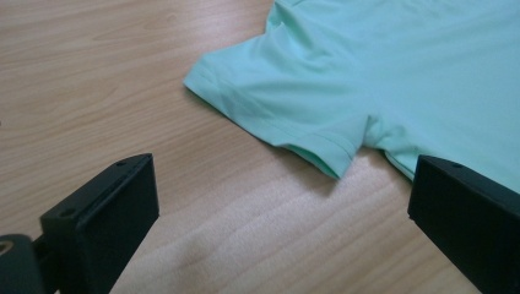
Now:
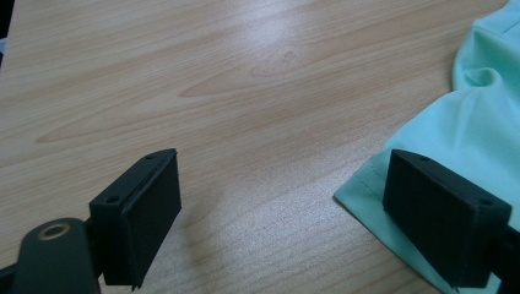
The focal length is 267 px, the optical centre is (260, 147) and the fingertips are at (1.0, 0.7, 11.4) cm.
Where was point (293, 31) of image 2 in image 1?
[175, 4]
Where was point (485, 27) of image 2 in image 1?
[281, 0]
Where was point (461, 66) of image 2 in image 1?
[269, 21]
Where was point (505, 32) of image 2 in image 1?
[296, 4]
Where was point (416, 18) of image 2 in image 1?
out of view
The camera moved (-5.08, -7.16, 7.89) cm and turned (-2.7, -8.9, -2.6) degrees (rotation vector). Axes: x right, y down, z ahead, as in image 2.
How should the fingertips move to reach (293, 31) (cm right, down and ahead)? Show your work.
In image 1: (175, 4)
Lens distortion: small
With the camera's turn undone = (175, 4) rotated by (2.7, 8.9, 2.6) degrees = (224, -10)
Disparity in x = 224 − 293 = -69 px
Pixels from centre = 224 − 260 = -36 px
Depth = (focal length × move right − pixels from centre × move ahead) / disparity = (267 × (-5.08) − (-36) × 7.89) / (-69) = (-1356.36 − (-284.04)) / (-69) = -1072.32 / (-69) = 15.5 cm
Right of the camera = (x − centre x) × depth / focal length = (293 − 260) × 15.5 / 267 = 1.9 cm
Down from the camera = (y − centre y) × depth / focal length = (31 − 147) × 15.5 / 267 = -6.7 cm
Offset = (right, down, depth) − fingertips = (1.9, -6.7, 15.5) − (1.0, 0.7, 11.4) = (0.9, -7.4, 4.1) cm
Is that point where the fingertips would close? no
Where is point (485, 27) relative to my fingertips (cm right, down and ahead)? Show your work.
In image 1: (281, 0)
Lens distortion: small
With the camera's turn undone = (281, 0) rotated by (2.7, 8.9, 2.6) degrees = (332, -19)
Disparity in x = 332 − 485 = -153 px
Pixels from centre = 332 − 260 = 72 px
Depth = (focal length × move right − pixels from centre × move ahead) / disparity = (267 × (-5.08) − 72 × 7.89) / (-153) = (-1356.36 − 568.08) / (-153) = -1924.44 / (-153) = 12.6 cm
Right of the camera = (x − centre x) × depth / focal length = (485 − 260) × 12.6 / 267 = 10.6 cm
Down from the camera = (y − centre y) × depth / focal length = (27 − 147) × 12.6 / 267 = -5.7 cm
Offset = (right, down, depth) − fingertips = (10.6, -5.7, 12.6) − (1.0, 0.7, 11.4) = (9.6, -6.4, 1.2) cm
Is that point where the fingertips would close? no
